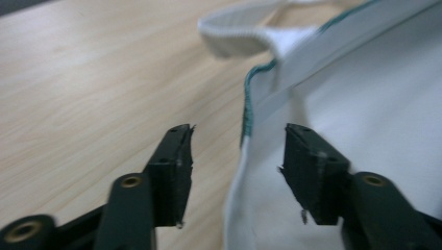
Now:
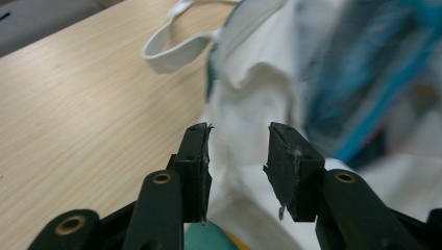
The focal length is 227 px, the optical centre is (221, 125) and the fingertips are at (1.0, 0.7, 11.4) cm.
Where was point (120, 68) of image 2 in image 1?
[145, 66]
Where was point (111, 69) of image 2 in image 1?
[131, 66]
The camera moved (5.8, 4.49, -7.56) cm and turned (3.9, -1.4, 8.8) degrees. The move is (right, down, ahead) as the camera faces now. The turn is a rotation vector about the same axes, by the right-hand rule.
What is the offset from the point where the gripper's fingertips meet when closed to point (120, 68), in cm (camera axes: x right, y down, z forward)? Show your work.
Same point in image 1: (145, 66)
Lens distortion: small
With the camera's turn undone = (145, 66) rotated by (-3.9, 1.4, -8.8) degrees = (145, 94)
Parallax in y = 94 - 68 = 26 px
Pixels from centre = 94 - 125 = -31 px
Depth = (focal length · move down - pixels from centre · move ahead) / parallax = (227 · 4.49 - (-31) · (-7.56)) / 26 = (1019.23 - 234.36) / 26 = 784.87 / 26 = 30.2 cm
Right of the camera = (x - centre x) · depth / focal length = (120 - 221) · 30.2 / 227 = -13.4 cm
Down from the camera = (y - centre y) · depth / focal length = (68 - 125) · 30.2 / 227 = -7.6 cm
From the fingertips = (right, down, depth) - fingertips = (-13.4, -7.6, 30.2) - (1.0, 0.7, 11.4) = (-14.4, -8.3, 18.8) cm
Is that point where the fingertips would close? no
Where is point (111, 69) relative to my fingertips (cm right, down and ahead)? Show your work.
Same point in image 1: (131, 66)
Lens distortion: small
With the camera's turn undone = (131, 66) rotated by (-3.9, 1.4, -8.8) degrees = (132, 96)
Parallax in y = 96 - 69 = 27 px
Pixels from centre = 96 - 125 = -29 px
Depth = (focal length · move down - pixels from centre · move ahead) / parallax = (227 · 4.49 - (-29) · (-7.56)) / 27 = (1019.23 - 219.24) / 27 = 799.99 / 27 = 29.6 cm
Right of the camera = (x - centre x) · depth / focal length = (111 - 221) · 29.6 / 227 = -14.3 cm
Down from the camera = (y - centre y) · depth / focal length = (69 - 125) · 29.6 / 227 = -7.3 cm
From the fingertips = (right, down, depth) - fingertips = (-14.3, -7.3, 29.6) - (1.0, 0.7, 11.4) = (-15.3, -8.0, 18.2) cm
Is that point where the fingertips would close? no
